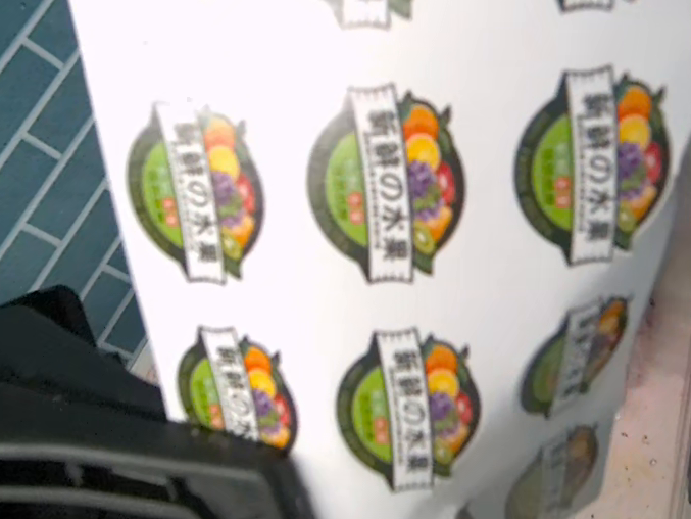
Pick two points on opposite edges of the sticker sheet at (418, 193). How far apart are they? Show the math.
Real size ≈ 7.4 cm
Endpoints: (122, 242), (686, 150)
Apparent size = √((686 - 122)² + (242 - 150)²) = 571 px
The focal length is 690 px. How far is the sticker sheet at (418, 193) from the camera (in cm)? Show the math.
Distance from the camera = focal length × real size / apparent size = 690 × 7.4 / 571 = 8.9 cm
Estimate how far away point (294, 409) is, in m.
0.09
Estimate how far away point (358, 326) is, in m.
0.09
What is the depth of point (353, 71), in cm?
8.2
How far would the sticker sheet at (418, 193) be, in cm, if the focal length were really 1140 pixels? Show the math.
Distance from the camera = focal length × real size / apparent size = 1140 × 7.4 / 571 = 14.8 cm
